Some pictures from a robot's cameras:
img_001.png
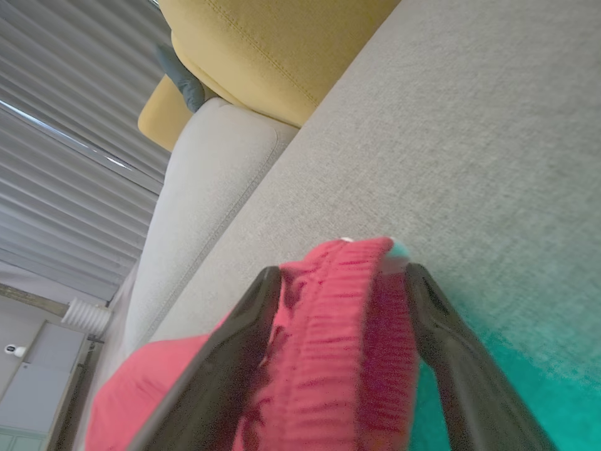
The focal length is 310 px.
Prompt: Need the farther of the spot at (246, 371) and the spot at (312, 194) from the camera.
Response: spot at (312, 194)

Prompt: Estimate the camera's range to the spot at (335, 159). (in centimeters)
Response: 20.8

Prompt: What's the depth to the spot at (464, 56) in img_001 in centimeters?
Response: 15.7

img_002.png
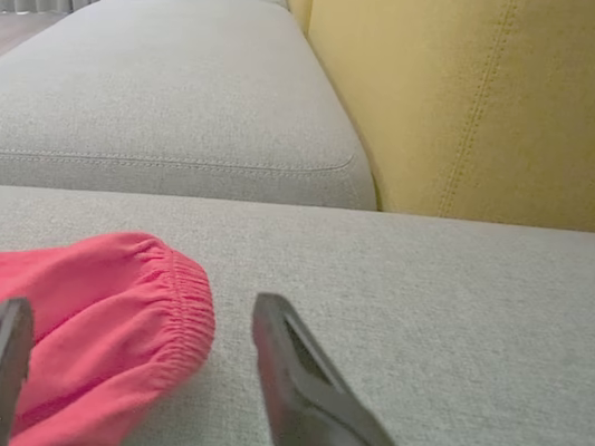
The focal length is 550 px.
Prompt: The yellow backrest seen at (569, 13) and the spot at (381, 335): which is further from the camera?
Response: yellow backrest seen at (569, 13)

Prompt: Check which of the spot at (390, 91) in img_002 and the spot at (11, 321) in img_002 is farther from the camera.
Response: spot at (390, 91) in img_002

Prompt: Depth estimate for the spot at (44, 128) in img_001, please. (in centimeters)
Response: 321.4

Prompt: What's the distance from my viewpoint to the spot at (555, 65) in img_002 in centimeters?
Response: 48.9

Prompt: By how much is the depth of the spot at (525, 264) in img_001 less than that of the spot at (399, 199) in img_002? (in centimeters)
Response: 52.6

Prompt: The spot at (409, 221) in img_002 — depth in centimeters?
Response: 40.9

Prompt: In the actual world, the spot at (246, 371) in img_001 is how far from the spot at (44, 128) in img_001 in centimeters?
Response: 406.6

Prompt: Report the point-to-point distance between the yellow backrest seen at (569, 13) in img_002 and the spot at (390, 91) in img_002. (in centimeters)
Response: 21.6

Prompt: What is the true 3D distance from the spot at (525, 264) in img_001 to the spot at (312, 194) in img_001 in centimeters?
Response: 13.9

